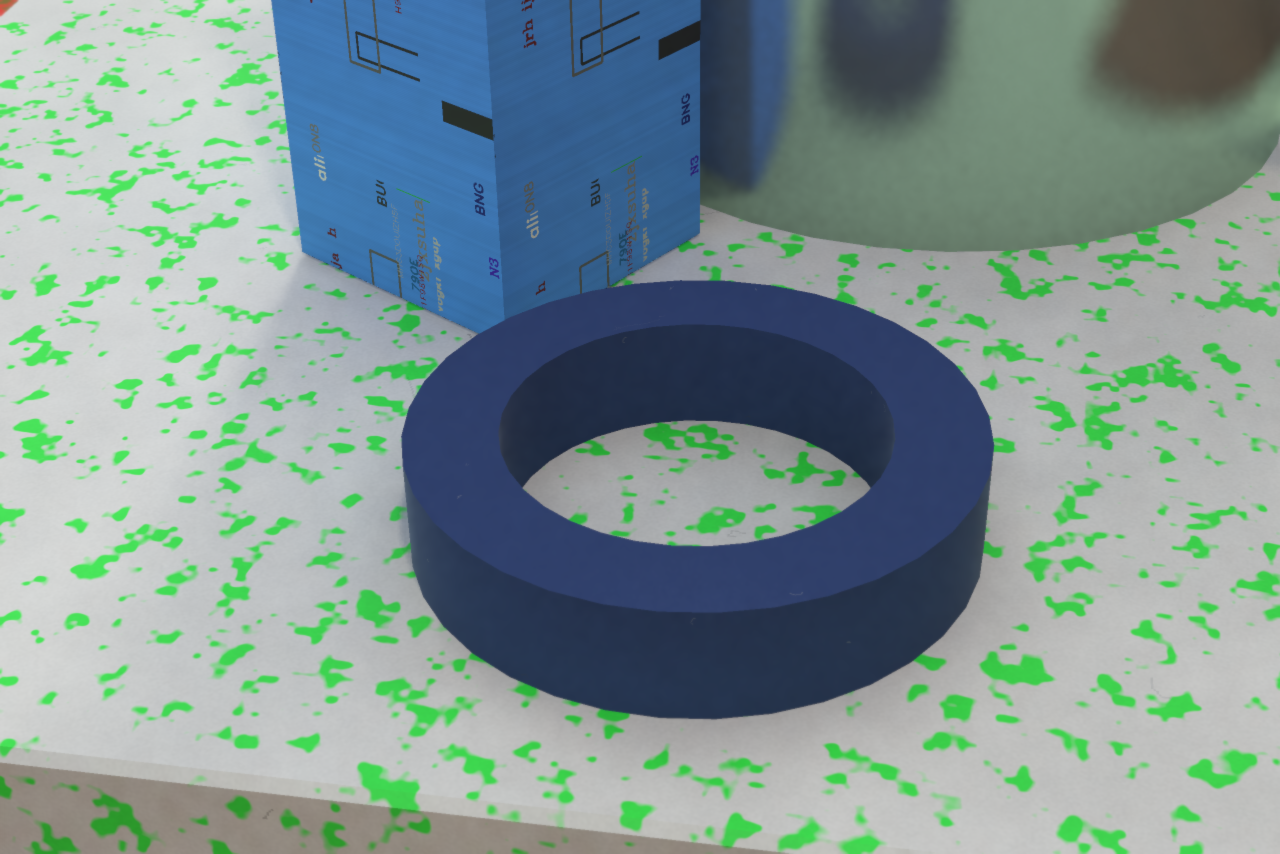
| the point at (1065, 416) depth from viewpoint | 42.9 centimeters |
| the point at (160, 205) depth estimate | 51.6 centimeters |
| camera depth of the point at (726, 85) | 48.7 centimeters |
